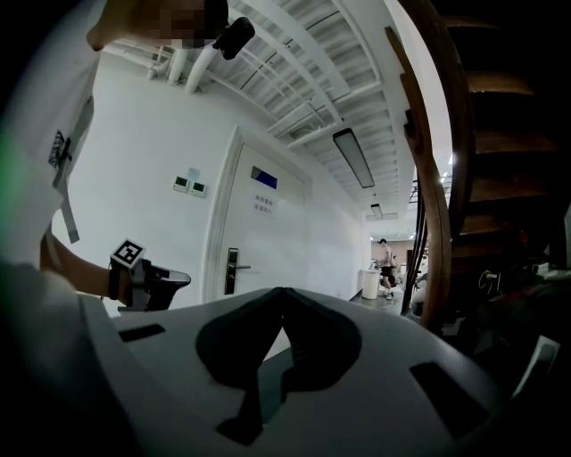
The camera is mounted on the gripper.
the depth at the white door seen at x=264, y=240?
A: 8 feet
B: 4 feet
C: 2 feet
B
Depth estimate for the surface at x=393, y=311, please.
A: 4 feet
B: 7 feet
B
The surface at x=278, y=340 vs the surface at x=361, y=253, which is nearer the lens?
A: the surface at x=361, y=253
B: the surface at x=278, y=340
B
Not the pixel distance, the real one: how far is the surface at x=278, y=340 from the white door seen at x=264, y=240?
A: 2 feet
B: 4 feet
B
